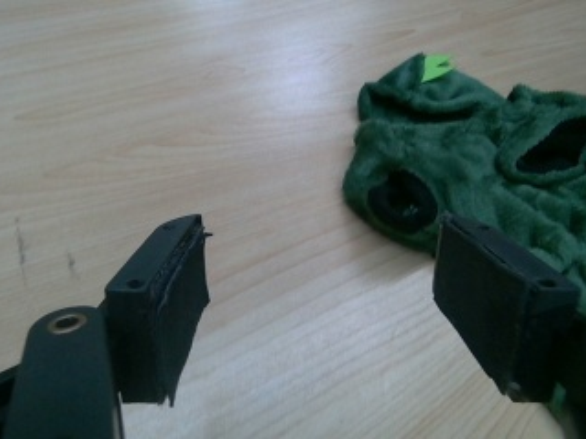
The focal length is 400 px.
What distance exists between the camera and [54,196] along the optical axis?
0.213 meters

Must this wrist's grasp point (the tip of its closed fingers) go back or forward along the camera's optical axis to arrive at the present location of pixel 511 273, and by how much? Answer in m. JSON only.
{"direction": "back", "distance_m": 0.040}

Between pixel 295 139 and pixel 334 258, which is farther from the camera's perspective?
pixel 295 139

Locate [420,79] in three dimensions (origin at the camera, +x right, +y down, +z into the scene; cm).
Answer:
(9.0, -9.9, 28.3)

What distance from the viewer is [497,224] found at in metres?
0.215

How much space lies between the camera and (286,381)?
174mm

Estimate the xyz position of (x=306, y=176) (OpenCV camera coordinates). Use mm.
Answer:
(8, -26, 245)

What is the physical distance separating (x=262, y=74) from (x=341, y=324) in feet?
0.647

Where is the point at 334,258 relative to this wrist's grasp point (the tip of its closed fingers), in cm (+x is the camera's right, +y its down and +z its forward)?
(1.6, 1.3, 10.0)

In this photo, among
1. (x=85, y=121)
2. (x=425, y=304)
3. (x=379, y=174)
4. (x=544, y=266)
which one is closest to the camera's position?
(x=544, y=266)

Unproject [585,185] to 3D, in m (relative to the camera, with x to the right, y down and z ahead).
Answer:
(0.170, -0.020, 0.236)

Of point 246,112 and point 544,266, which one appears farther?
point 246,112

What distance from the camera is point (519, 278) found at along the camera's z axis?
0.072 m

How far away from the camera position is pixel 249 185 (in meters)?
0.235

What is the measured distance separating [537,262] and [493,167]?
18.9 centimetres

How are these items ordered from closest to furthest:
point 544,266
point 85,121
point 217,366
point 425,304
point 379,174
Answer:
1. point 544,266
2. point 217,366
3. point 425,304
4. point 379,174
5. point 85,121

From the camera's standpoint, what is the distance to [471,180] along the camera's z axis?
0.724ft

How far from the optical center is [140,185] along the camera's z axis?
22.4 cm

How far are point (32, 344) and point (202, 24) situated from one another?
1.062ft

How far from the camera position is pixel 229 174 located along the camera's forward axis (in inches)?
9.35

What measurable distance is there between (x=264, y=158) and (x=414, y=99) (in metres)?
0.112

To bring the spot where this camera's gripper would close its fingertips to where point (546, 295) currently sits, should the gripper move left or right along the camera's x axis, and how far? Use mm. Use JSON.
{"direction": "right", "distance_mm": 37}

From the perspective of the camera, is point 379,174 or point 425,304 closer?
point 425,304

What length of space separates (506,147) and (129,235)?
223mm

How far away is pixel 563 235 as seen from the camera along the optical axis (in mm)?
206

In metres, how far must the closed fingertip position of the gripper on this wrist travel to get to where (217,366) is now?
0.092

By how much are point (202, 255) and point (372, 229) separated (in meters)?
0.147
